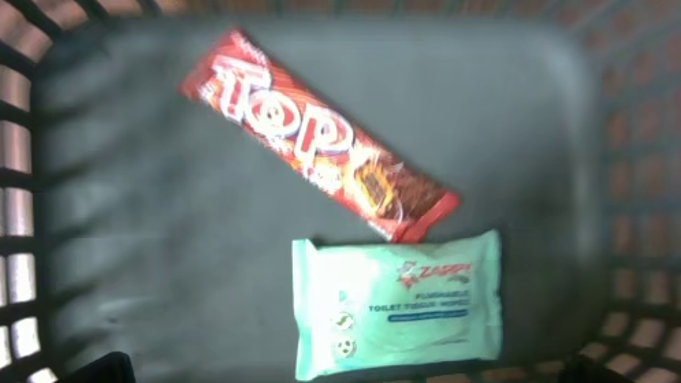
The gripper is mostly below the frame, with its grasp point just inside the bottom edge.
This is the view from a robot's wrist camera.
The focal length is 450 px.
Fingertip proximity: the basket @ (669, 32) or the red Top chocolate bar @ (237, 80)? Considering the basket and the red Top chocolate bar, the one nearest the gripper tips turns out to be the red Top chocolate bar.
